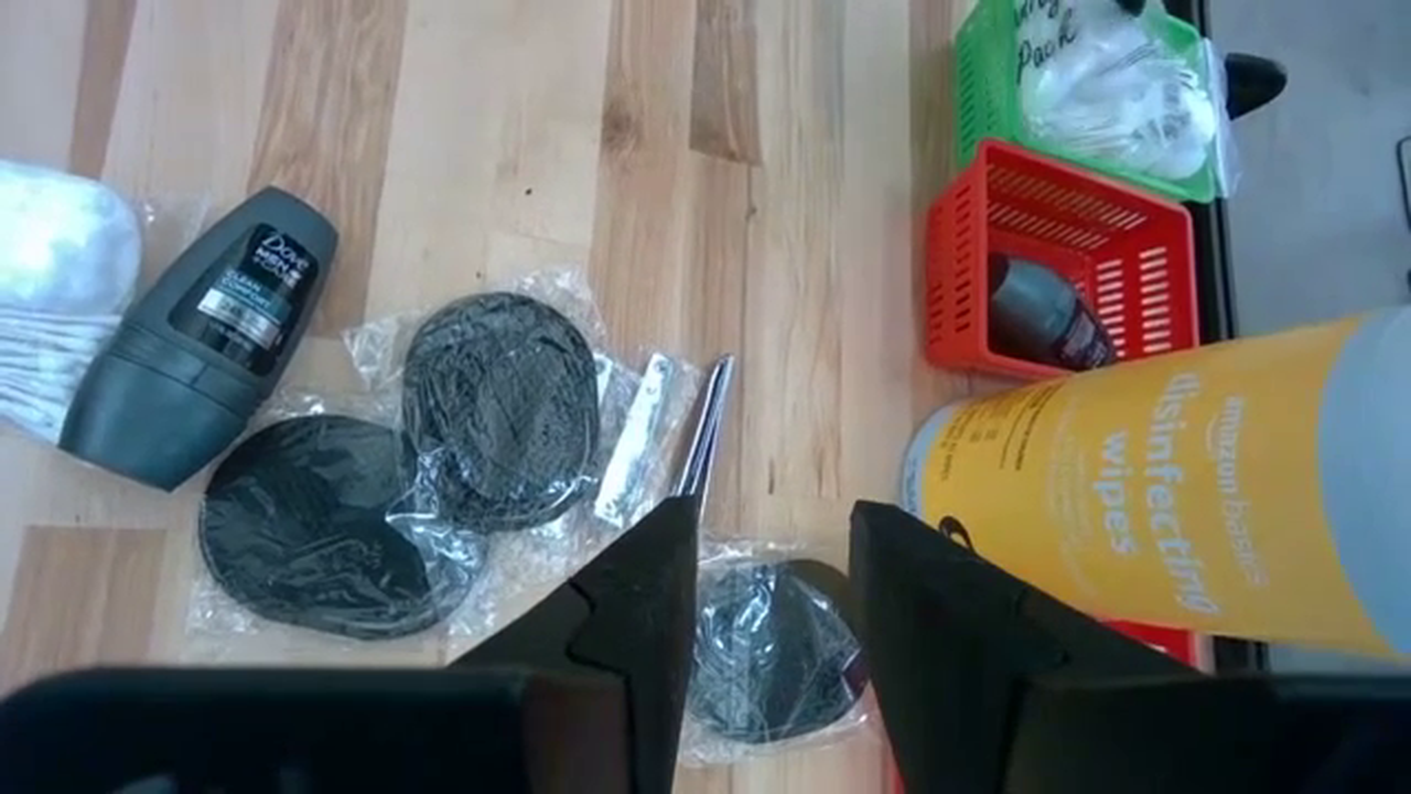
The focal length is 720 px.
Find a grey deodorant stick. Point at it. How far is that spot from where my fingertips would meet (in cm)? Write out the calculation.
Where the fingertips would meet: at (778, 524), depth ≈ 10.9 cm
Grey deodorant stick: at (199, 331), depth ≈ 22.1 cm
Forward = object depth - fingertip depth = 22.1 - 10.9 = 11.2 cm
Right of the fingertips ≈ -16.9 cm
Down from the fingertips ≈ -4.0 cm
Distance = √(forward² + right² + down²) = √(11.2² + (-16.9)² + (-4.0)²) = 20.7 cm
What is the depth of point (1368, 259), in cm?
215.3
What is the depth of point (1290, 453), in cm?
20.1
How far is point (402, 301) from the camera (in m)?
0.28
